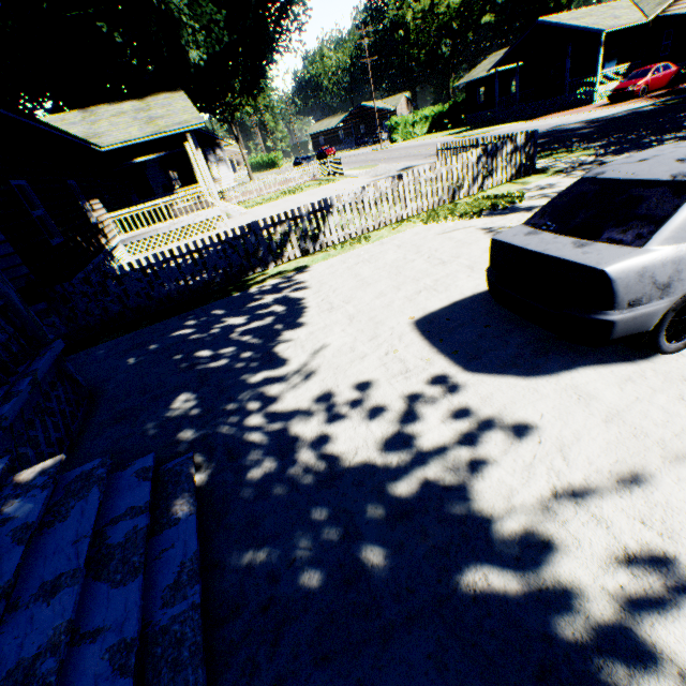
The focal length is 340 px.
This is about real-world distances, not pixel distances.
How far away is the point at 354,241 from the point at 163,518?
8.16 metres

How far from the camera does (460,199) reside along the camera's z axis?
11000 mm

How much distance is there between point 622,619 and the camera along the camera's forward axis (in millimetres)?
1906

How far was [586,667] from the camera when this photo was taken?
178 centimetres

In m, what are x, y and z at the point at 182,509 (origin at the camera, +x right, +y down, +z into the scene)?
(-1.42, 1.47, 3.03)

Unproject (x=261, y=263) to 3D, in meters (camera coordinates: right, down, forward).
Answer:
(-2.20, -2.14, 9.20)

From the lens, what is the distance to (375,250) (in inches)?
340

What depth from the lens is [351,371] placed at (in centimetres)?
449

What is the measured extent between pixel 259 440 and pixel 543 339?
11.6ft

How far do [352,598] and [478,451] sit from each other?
154cm

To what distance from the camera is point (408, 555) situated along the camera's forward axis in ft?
8.00

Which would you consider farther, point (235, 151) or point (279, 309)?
point (235, 151)

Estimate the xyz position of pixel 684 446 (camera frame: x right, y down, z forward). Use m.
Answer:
(2.62, 0.79, 2.63)

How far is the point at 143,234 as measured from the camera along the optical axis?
53.5ft

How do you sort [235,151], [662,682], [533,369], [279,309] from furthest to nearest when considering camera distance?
[235,151] > [279,309] > [533,369] > [662,682]

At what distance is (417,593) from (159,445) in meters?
3.33

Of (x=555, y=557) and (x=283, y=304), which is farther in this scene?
(x=283, y=304)

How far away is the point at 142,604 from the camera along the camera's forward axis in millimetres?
2242

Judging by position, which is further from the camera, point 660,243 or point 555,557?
point 660,243

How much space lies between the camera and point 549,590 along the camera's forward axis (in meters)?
2.09

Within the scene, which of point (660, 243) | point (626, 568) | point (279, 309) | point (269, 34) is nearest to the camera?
point (626, 568)

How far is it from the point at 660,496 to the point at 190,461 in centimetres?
394

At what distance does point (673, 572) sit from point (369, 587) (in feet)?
5.98
